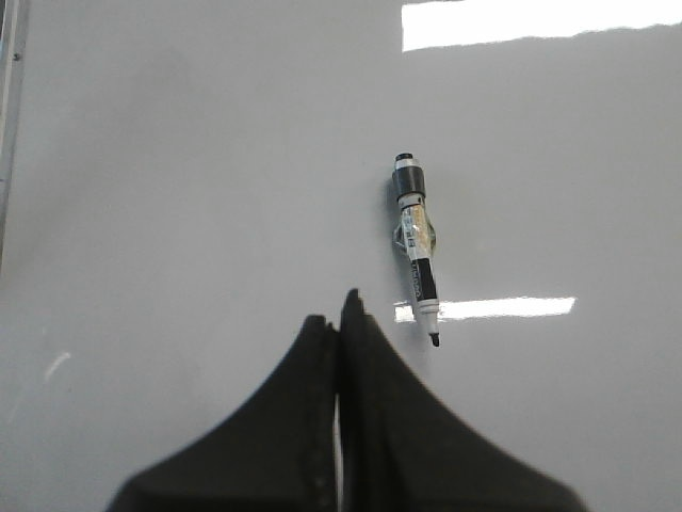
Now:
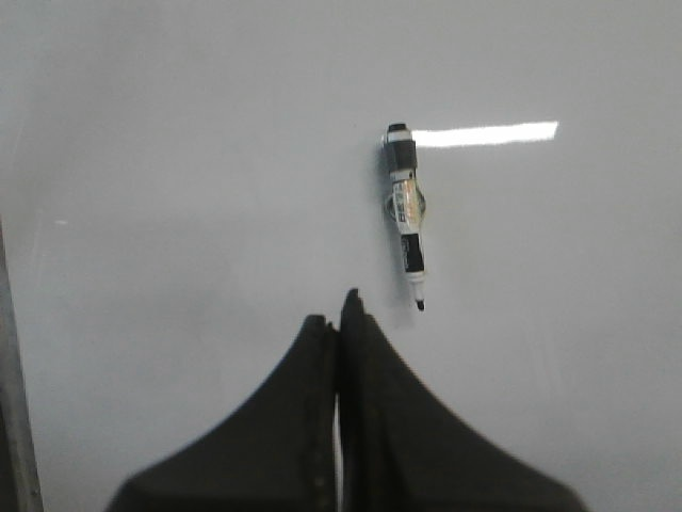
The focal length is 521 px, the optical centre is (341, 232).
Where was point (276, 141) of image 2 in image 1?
[287, 178]
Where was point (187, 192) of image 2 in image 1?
[196, 226]
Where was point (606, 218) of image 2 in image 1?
[624, 253]
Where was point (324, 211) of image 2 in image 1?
[332, 246]
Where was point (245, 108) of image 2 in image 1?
[260, 148]
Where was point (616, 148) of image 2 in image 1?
[622, 184]
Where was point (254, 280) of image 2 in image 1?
[257, 317]
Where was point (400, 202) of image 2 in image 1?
[409, 227]
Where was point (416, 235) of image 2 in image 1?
[427, 260]
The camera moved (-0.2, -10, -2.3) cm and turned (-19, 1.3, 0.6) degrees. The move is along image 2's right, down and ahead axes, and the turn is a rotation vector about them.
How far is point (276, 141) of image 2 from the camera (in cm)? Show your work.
In image 1: (287, 178)
Lens distortion: small
Corrected for the turn = (287, 178) rotated by (19, -1.3, -0.6) degrees = (268, -10)
Disparity in y = -10 - 141 = -151 px
Pixels from centre = -10 - 232 = -242 px
Depth = (focal length * move down - pixels from centre * move ahead) / disparity = (521 * (-10) - (-242) * (-2.3)) / (-151) = (-5210 - 556.6) / (-151) = -5766.6 / (-151) = 38.2 cm
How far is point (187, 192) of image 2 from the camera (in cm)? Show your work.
In image 1: (196, 226)
Lens distortion: small
Corrected for the turn = (196, 226) rotated by (19, -1.3, -0.6) degrees = (173, 47)
Disparity in y = 47 - 192 = -145 px
Pixels from centre = 47 - 232 = -185 px
Depth = (focal length * move down - pixels from centre * move ahead) / disparity = (521 * (-10) - (-185) * (-2.3)) / (-145) = (-5210 - 425.5) / (-145) = -5635.5 / (-145) = 38.9 cm
